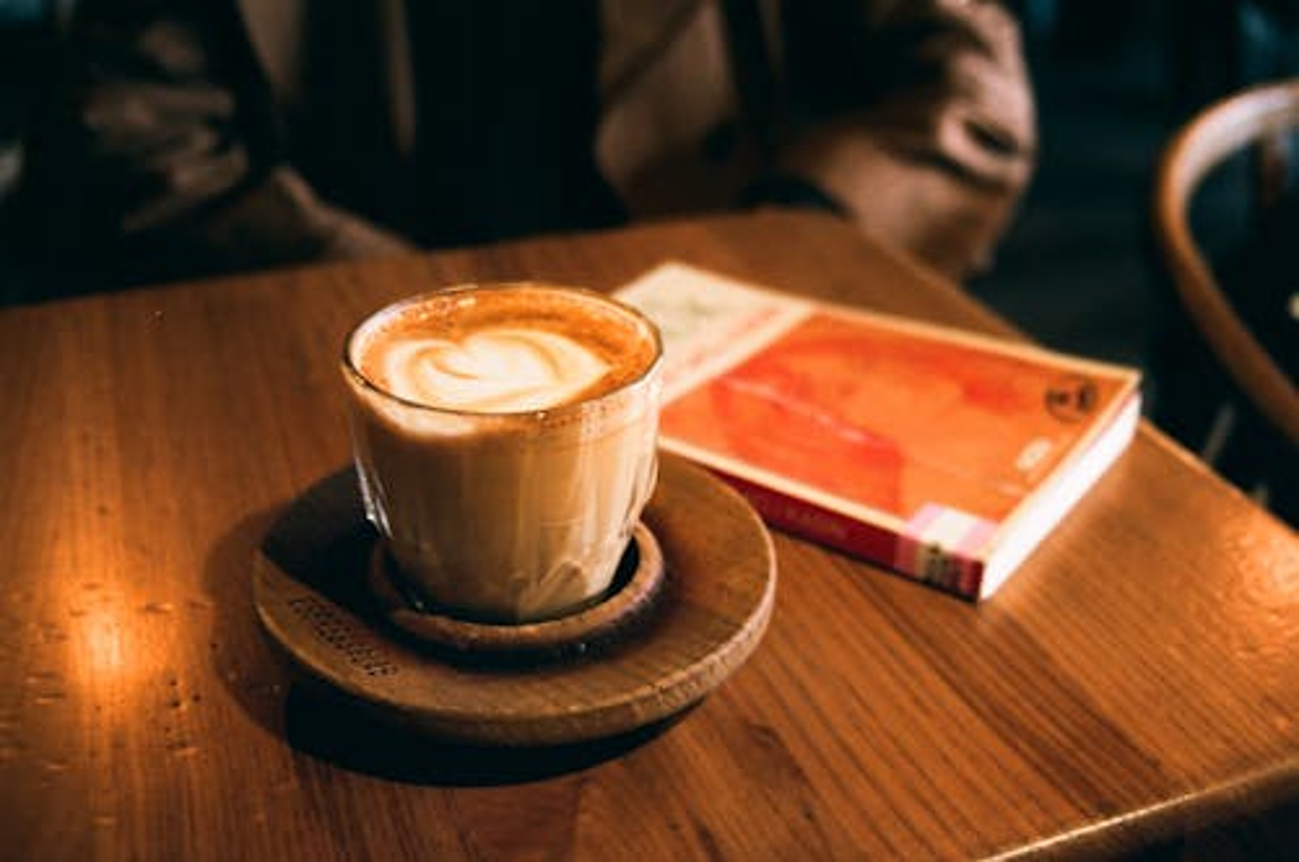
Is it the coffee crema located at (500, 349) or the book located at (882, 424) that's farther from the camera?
the book
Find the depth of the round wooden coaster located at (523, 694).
around 44.5 centimetres
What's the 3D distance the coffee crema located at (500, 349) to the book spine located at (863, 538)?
around 12.4 centimetres
